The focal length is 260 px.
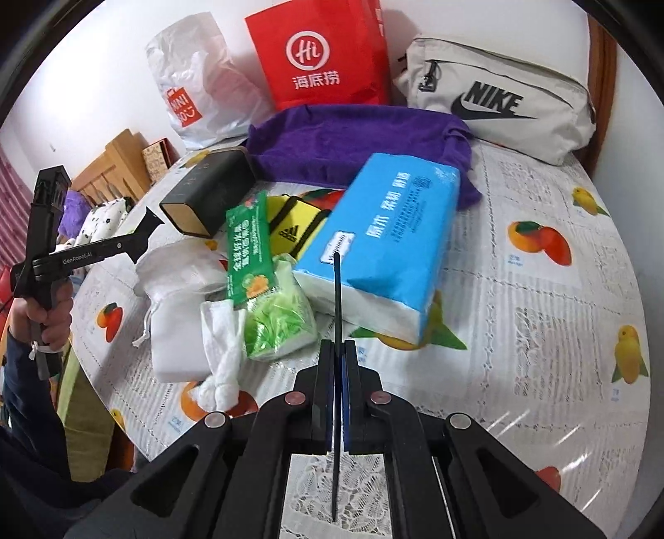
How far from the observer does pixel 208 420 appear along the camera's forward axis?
0.207ft

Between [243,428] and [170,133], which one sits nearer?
[243,428]

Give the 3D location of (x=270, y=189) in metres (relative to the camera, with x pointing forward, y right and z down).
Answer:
(0.321, -0.090, -0.126)

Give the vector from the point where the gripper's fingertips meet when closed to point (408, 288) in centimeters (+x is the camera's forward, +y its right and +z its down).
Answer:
(1.4, 4.0, -3.3)

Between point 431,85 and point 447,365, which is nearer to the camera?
point 447,365

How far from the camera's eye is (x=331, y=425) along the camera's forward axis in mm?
71

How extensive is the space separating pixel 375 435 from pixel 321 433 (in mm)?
16

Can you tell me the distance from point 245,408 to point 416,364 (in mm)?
133

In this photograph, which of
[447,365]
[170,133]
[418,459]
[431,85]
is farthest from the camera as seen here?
[170,133]

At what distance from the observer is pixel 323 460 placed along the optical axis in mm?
141

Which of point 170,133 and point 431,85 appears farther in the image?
point 170,133

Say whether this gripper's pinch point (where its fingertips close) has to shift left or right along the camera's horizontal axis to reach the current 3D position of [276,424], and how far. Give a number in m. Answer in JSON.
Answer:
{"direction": "left", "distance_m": 0.019}

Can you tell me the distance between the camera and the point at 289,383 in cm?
17.7

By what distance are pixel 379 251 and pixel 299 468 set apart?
0.156 metres

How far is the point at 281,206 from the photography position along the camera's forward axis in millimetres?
257

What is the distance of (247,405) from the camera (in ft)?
0.561

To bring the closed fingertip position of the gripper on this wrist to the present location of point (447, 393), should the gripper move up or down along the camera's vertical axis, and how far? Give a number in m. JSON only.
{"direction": "down", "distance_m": 0.040}

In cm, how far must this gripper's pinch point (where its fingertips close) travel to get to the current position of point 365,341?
6.0

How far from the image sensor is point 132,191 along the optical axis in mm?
847

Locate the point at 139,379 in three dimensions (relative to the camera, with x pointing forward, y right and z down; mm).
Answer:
(196, -209, 103)

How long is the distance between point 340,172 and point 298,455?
11.00 inches

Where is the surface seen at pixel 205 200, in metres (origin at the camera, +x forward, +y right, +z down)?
(0.262, -0.155, -0.096)

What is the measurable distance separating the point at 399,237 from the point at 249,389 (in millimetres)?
157

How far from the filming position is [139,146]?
0.688 meters

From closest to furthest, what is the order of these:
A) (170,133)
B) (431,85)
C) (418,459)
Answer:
(418,459), (431,85), (170,133)

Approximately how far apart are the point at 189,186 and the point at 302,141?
8.45 inches

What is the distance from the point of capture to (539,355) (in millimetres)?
148
